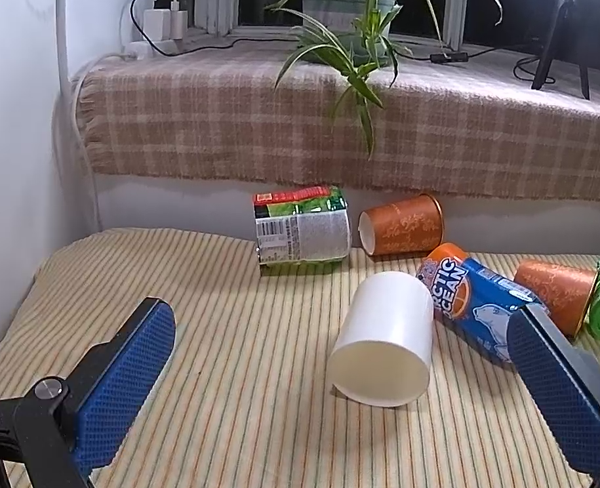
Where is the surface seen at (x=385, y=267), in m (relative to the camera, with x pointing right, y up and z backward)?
(0.095, -0.027, -0.444)

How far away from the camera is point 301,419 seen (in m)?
0.28

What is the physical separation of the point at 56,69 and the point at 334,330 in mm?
455

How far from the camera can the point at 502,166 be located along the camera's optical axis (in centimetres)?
44.4

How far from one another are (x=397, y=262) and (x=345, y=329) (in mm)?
192

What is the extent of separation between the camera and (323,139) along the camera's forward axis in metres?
0.45

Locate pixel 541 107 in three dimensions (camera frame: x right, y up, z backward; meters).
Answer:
(0.288, 0.158, -0.400)

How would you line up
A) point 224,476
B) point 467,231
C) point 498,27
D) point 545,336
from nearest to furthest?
point 545,336 < point 224,476 < point 467,231 < point 498,27

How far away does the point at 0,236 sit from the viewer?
36.1 cm

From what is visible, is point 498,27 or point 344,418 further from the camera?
point 498,27

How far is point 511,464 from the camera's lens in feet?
0.77

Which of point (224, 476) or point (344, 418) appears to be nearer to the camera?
point (224, 476)

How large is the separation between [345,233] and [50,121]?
0.39 meters

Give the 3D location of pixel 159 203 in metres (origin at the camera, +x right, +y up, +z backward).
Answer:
(-0.188, 0.050, -0.514)

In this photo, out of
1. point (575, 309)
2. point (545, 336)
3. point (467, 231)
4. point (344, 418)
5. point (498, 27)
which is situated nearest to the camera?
point (545, 336)

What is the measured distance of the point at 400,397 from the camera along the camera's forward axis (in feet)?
0.90

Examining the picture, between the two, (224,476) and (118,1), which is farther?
(118,1)

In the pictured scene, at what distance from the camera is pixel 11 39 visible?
1.042ft

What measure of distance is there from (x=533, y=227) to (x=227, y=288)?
0.40 m

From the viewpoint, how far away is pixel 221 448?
0.26 metres

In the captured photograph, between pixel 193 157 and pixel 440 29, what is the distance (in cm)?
93.0

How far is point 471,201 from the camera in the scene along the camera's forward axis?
47.5cm

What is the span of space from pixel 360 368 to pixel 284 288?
15.7cm
